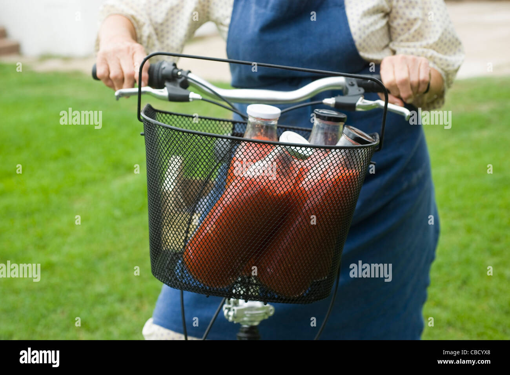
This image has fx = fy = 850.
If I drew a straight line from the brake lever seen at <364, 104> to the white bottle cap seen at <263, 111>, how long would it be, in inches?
8.9 inches
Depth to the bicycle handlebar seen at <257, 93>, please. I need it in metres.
1.475 metres
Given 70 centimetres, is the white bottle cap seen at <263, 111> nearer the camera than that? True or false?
false
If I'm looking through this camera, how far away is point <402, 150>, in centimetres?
180.3 centimetres
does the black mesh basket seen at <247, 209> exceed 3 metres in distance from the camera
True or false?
false
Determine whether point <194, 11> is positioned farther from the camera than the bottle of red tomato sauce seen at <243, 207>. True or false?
true
